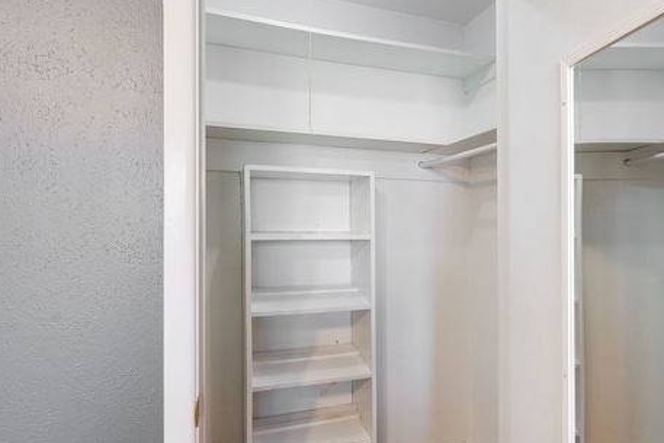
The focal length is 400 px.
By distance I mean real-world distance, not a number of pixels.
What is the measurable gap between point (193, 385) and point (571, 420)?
2.46 ft

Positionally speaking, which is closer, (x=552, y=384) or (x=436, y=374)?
(x=552, y=384)

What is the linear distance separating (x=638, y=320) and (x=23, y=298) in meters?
1.09

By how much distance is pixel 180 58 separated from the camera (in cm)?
79

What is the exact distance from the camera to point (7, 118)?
2.43 ft

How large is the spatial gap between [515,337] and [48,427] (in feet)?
3.17

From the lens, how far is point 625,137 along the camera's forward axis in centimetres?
72

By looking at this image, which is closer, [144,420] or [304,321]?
[144,420]

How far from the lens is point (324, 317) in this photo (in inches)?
83.2

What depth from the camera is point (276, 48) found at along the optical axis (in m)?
1.99

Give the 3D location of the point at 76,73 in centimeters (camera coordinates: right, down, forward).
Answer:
(-45, -26, 77)

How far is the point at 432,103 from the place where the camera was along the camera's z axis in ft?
7.43

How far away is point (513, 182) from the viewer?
960mm

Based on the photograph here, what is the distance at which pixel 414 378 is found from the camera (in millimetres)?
2238

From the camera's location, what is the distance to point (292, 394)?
2051 millimetres

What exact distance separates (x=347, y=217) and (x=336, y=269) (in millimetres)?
288

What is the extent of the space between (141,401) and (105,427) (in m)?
0.07

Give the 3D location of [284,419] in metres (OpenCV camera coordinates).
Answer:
(-0.23, 0.98, 2.01)

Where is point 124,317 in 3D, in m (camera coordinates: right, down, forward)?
(-0.38, 0.18, 0.78)

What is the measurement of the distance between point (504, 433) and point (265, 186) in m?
1.51

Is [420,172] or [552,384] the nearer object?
[552,384]
